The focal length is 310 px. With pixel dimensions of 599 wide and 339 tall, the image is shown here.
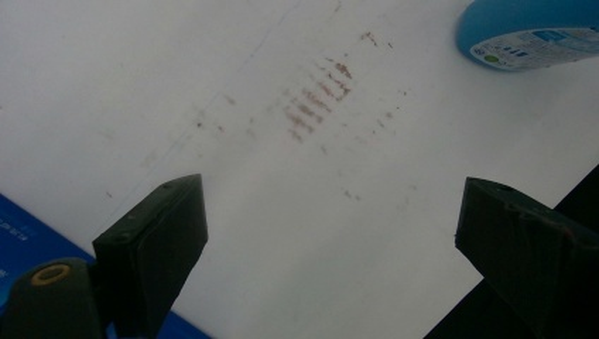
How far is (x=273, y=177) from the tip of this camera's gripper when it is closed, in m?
0.151

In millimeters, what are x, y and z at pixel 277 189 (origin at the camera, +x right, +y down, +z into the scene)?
(-19, 17, 263)

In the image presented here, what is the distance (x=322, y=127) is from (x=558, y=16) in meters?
0.163

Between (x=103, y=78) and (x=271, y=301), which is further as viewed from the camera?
(x=271, y=301)

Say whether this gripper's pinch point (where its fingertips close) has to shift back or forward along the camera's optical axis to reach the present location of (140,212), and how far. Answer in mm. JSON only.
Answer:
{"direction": "back", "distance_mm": 40}

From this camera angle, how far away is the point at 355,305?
0.947 ft

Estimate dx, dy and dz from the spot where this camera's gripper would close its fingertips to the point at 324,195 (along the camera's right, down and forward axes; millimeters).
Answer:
(12, 15, 154)

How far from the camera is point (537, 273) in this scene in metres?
0.066

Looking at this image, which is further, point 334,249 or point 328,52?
point 334,249

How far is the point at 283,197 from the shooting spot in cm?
26.4

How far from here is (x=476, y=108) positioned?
26.9cm

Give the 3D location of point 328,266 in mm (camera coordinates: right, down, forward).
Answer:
(26, 88, 279)

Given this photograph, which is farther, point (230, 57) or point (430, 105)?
point (430, 105)

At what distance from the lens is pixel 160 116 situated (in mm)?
244

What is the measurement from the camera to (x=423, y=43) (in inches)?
10.04

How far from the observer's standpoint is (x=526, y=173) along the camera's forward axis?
11.17 inches

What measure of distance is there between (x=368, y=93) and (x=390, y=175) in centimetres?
7.4

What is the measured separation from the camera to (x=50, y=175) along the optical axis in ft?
0.798

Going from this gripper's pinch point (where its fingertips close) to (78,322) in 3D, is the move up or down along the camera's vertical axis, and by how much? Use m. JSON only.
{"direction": "down", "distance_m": 0.018}

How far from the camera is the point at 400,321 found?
296 millimetres

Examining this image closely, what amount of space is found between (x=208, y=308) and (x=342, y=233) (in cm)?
13.8

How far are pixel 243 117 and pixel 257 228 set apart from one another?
0.095m

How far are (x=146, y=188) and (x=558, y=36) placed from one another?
30.9 centimetres

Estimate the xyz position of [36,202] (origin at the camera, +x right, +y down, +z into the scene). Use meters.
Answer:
(-0.213, 0.026, 0.246)

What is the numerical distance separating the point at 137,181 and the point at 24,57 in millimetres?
121
